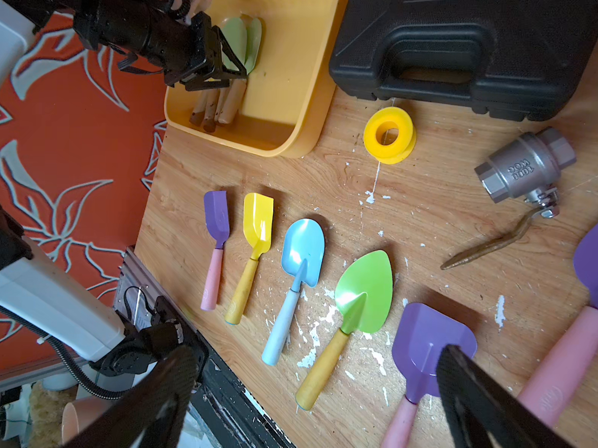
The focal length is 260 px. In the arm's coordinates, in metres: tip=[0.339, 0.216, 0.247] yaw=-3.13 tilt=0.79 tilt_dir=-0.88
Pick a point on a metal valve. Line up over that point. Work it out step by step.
Metal valve: at (524, 170)
Where the gripper would land: (428, 287)
Gap right in the image ≈ 0.088 m
Gap up in the image ≈ 0.101 m
Image right, in the arm's axes = (cos(yaw), sin(yaw)) = (cos(-3.13), sin(-3.13)) = (-1.000, -0.012)
Image up, in the arm's axes = (-sin(yaw), cos(yaw)) = (0.012, -1.000)
Move = gap right · image right + gap up · image up = 0.088 · (-1.000, -0.012) + 0.101 · (0.012, -1.000) = (-0.087, -0.102) m
Target = tip + move = (0.339, 0.216) + (-0.087, -0.102) = (0.252, 0.114) m
Distance to move = √((-0.087)² + (-0.102)²) = 0.134 m
Already lined up (within 0.02 m)? 0.134 ≥ 0.02, so no
